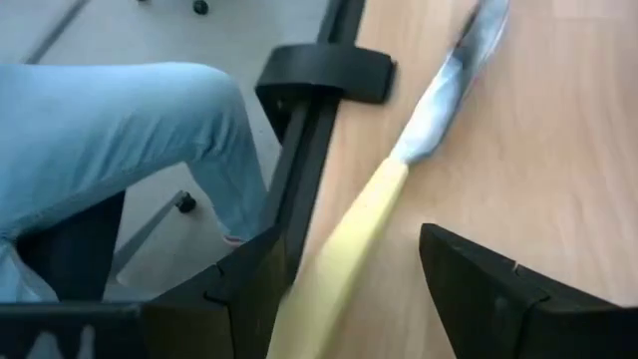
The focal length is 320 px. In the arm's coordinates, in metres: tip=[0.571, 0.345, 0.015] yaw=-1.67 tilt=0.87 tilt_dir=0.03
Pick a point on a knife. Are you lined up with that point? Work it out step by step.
Knife: pixel (439, 95)
Where the gripper would land, going straight down: (350, 236)
Error right in the image ≈ 0.034 m
Error up in the image ≈ 0.049 m
Image right, in the arm's axes = (cos(yaw), sin(yaw)) = (cos(-1.67), sin(-1.67)) = (-0.099, -0.995)
Image up, in the arm's axes = (-sin(yaw), cos(yaw)) = (0.995, -0.099)
Move = error right * image right + error up * image up = 0.034 * (-0.099, -0.995) + 0.049 * (0.995, -0.099) = (0.045, -0.039) m
Goal = tip + move = (0.571, 0.345) + (0.045, -0.039) = (0.616, 0.306) m
Distance to move = sqrt(0.045^2 + (-0.039)^2) = 0.060 m
Lined up (within 0.02 m)? 0.060 >= 0.02, so no
